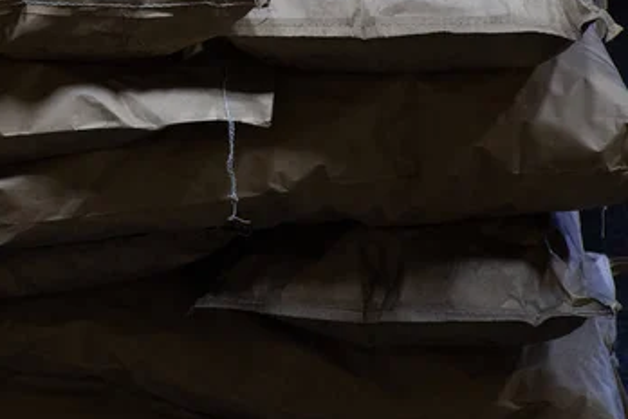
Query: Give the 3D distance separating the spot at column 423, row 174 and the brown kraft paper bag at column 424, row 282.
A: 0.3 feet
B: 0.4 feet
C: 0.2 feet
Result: B
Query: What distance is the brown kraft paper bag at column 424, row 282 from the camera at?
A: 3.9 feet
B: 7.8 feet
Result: B
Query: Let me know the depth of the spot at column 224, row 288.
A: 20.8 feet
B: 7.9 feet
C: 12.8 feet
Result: B
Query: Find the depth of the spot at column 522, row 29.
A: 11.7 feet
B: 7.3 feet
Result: B
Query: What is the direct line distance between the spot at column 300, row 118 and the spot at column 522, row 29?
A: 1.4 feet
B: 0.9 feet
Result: B
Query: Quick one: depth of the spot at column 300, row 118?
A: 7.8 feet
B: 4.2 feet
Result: A
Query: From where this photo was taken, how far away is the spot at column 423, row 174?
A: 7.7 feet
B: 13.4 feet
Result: A
